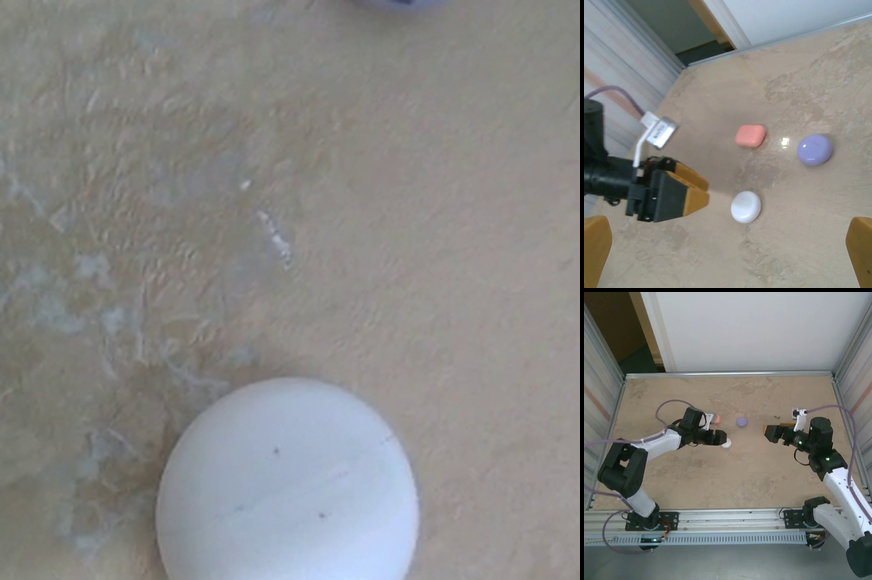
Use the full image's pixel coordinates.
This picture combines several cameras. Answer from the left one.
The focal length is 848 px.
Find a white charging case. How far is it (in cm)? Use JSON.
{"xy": [287, 544], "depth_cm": 14.4}
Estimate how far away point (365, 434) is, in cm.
15.6
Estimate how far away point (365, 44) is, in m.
0.189
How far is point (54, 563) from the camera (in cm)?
14.3
